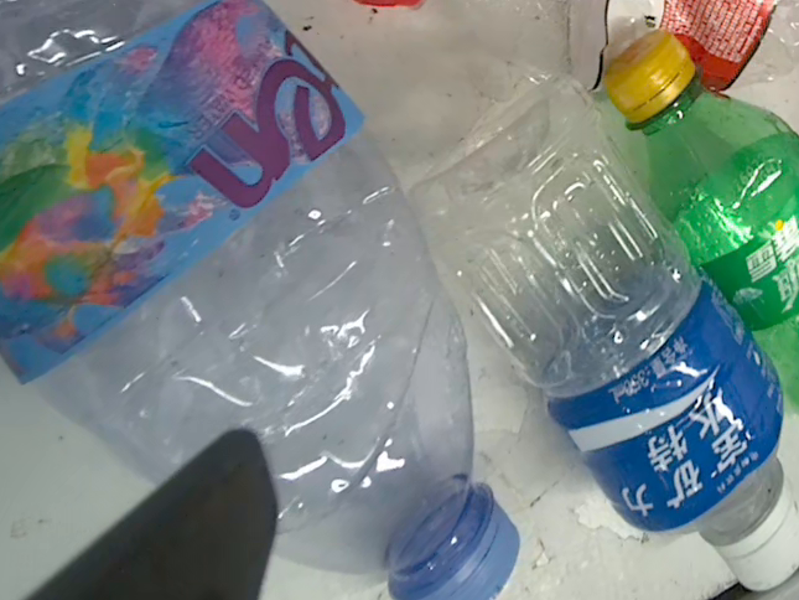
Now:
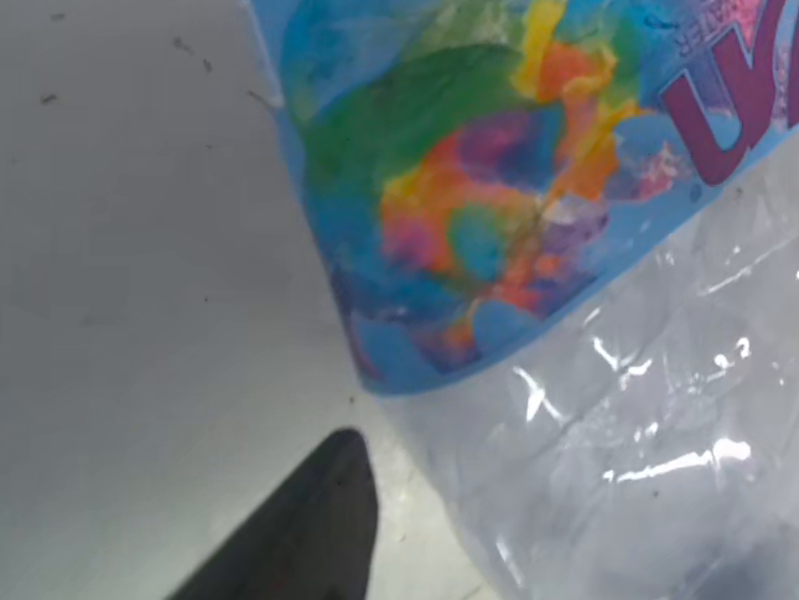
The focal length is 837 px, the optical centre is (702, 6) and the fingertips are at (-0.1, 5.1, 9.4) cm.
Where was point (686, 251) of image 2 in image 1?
[247, 249]
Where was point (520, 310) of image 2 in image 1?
[106, 306]
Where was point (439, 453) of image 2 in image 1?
[78, 403]
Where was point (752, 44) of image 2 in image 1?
[255, 118]
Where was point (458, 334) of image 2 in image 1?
[65, 328]
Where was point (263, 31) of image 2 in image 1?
out of view
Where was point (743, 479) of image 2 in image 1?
[317, 372]
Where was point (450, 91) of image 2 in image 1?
[23, 197]
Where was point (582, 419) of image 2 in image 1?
[177, 360]
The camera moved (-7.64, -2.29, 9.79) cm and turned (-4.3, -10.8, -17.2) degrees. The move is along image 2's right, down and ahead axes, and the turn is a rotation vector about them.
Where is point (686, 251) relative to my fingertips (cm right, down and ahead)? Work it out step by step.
Same point in image 1: (247, 249)
Lens distortion: small
Without the rotation = (247, 249) rotated by (4.3, 10.8, 17.2) degrees = (400, 57)
Parallax in x = 400 - 686 = -286 px
Pixels from centre = 400 - 702 = -302 px
Depth = (focal length × move right - pixels from centre × move ahead) / parallax = (837 × (-7.64) - (-302) × 9.79) / (-286) = (-6394.68 - (-2956.58)) / (-286) = -3438.1 / (-286) = 12.0 cm
Right of the camera ≈ -0.2 cm
Down from the camera ≈ 3.3 cm
Offset = (right, down, depth) - fingertips = (-0.2, 3.3, 12.0) - (-0.1, 5.1, 9.4) = (-0.1, -1.8, 2.6) cm
If I closed now, would that point be between the fingertips? no
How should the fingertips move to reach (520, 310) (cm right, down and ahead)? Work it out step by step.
Same point in image 1: (106, 306)
Lens distortion: small
Without the rotation = (106, 306) rotated by (4.3, 10.8, 17.2) degrees = (280, 66)
Parallax in y = 66 - 310 = -244 px
Pixels from centre = 66 - 6 = 60 px
Depth = (focal length × move down - pixels from centre × move ahead) / parallax = (837 × (-2.29) - 60 × 9.79) / (-244) = (-1916.73 - 587.4) / (-244) = -2504.13 / (-244) = 10.3 cm
Right of the camera ≈ -2.2 cm
Down from the camera ≈ 3.5 cm
Offset = (right, down, depth) - fingertips = (-2.2, 3.5, 10.3) - (-0.1, 5.1, 9.4) = (-2.1, -1.6, 0.9) cm
If I closed now, would that point be between the fingertips? no
